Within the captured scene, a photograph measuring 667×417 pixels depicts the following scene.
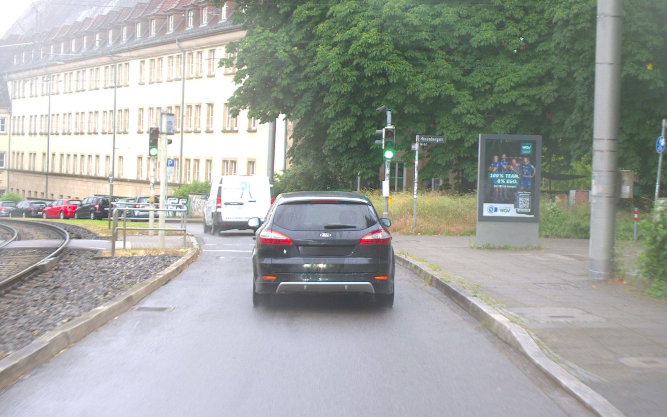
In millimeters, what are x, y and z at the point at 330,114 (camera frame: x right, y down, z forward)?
(-107, -3779, 54473)

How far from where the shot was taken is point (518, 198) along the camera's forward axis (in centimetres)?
3012

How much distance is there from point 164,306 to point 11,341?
4308mm

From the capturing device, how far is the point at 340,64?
50.5 meters

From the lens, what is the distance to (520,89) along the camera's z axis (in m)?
48.9

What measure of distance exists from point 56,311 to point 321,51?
4037 cm

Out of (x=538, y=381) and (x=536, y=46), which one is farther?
(x=536, y=46)

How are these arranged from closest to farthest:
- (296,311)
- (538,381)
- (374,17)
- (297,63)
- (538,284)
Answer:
(538,381)
(296,311)
(538,284)
(374,17)
(297,63)

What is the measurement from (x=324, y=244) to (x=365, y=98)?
35851 mm

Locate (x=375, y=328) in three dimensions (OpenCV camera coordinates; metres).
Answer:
(0.45, 1.28, 14.41)

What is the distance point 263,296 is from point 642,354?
232 inches

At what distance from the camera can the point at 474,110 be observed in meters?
49.7

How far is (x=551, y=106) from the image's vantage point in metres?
49.1

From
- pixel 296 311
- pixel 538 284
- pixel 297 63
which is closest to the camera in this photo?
pixel 296 311

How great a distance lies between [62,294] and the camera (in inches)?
669

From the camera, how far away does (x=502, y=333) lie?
14057 mm

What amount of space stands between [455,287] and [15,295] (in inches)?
240

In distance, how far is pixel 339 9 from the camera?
50969 mm

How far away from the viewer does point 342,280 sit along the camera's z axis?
626 inches

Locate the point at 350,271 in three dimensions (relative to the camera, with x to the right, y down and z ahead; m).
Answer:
(0.20, 0.75, 15.89)

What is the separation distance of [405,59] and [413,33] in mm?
963

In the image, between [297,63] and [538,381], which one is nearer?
[538,381]

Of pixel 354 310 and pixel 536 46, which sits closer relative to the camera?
pixel 354 310
